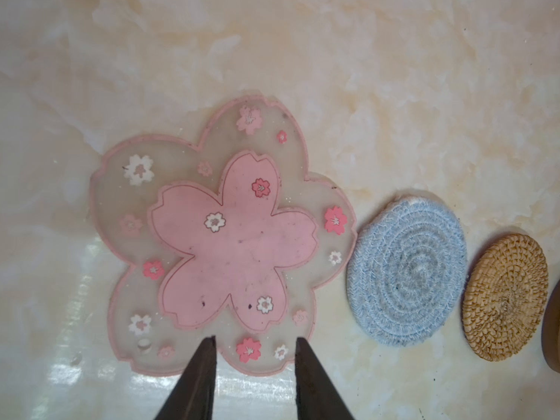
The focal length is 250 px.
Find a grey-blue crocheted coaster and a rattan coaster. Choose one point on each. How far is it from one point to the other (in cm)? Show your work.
Grey-blue crocheted coaster: pixel (406, 273), depth ≈ 18.2 cm
Rattan coaster: pixel (504, 297), depth ≈ 22.0 cm
Offset in the image plane ≈ 11.2 cm
Depth offset = 22.0 - 18.2 = 3.8 cm
Total distance = √(offset in the image plane² + depth offset²) = √(11.2² + 3.8²) = 11.8 cm
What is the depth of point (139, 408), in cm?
13.6
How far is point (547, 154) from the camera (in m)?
0.23
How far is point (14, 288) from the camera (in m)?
0.12
